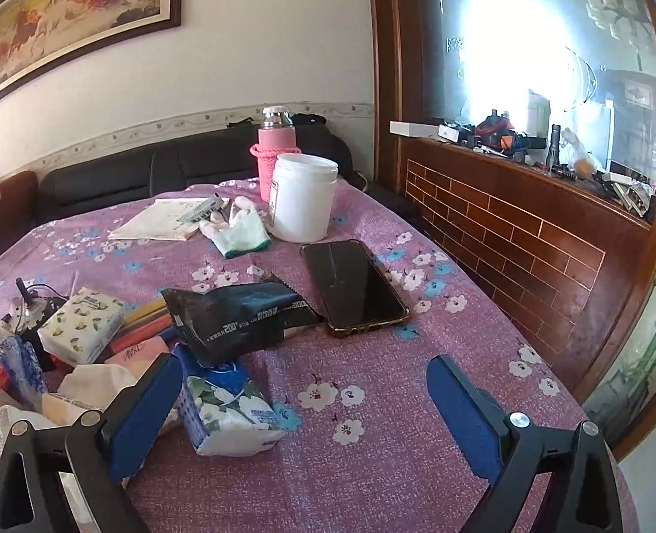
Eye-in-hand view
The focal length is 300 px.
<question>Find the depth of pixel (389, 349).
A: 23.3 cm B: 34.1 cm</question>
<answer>A: 23.3 cm</answer>
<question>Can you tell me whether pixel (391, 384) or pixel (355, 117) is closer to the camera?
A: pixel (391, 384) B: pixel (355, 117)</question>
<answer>A: pixel (391, 384)</answer>
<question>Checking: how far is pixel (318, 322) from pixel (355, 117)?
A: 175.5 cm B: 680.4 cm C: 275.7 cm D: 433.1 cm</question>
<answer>A: 175.5 cm</answer>
